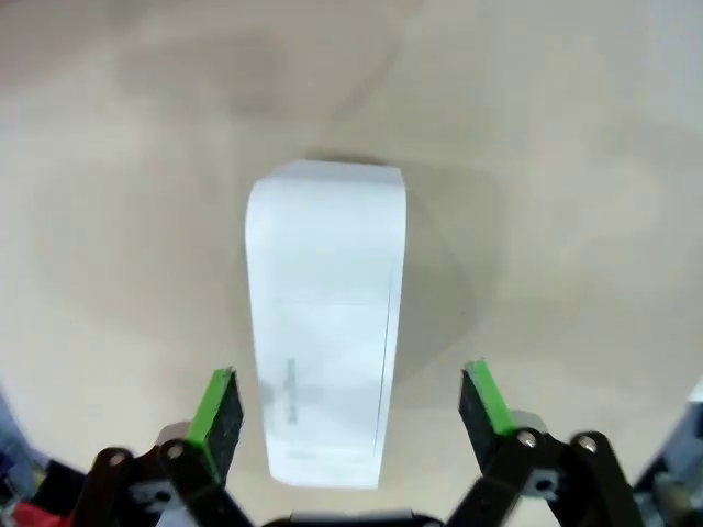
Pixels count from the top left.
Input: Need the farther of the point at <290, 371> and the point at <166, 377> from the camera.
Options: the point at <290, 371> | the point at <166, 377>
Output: the point at <166, 377>
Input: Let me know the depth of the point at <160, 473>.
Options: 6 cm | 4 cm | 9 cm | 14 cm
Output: 9 cm
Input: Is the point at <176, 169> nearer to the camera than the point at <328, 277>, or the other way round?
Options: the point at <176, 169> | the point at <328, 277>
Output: the point at <328, 277>
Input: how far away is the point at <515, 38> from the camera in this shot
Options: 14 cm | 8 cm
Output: 14 cm
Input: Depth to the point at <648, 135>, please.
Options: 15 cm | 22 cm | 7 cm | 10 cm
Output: 15 cm
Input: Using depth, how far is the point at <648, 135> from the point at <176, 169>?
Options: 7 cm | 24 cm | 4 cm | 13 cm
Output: 24 cm
